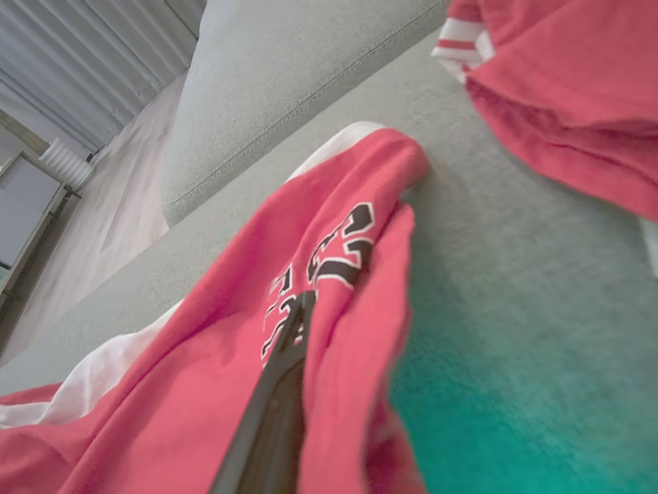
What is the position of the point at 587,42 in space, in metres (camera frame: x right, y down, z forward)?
(0.083, -0.065, 0.112)

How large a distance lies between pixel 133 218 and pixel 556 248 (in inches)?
70.64

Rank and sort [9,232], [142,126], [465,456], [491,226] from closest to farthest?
[465,456], [491,226], [9,232], [142,126]

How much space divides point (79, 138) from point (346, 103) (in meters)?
3.981

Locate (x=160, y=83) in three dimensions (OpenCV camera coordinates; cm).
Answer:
(-153.6, -148.6, 310.9)

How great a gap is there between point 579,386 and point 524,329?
0.020 metres

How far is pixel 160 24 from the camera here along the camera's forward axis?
284.0 cm

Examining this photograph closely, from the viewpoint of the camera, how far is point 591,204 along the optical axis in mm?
112

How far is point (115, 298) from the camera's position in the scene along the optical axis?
28.5 cm

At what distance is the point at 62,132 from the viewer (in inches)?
125.19

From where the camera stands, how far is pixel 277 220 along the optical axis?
0.139 meters

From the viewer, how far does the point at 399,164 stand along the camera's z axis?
0.414ft

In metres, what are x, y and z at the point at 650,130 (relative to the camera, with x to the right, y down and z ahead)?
(0.083, -0.030, 0.089)

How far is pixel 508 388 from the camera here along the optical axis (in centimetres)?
9.3

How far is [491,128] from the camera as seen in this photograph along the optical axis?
14.0 centimetres

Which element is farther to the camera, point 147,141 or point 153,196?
point 147,141

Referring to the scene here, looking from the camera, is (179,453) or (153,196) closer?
(179,453)

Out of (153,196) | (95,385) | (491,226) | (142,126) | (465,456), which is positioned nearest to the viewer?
(465,456)

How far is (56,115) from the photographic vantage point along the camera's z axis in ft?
10.118

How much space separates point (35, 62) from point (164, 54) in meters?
1.090

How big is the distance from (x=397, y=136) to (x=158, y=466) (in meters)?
0.151

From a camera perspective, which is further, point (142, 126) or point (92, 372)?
point (142, 126)

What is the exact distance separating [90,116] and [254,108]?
3632mm
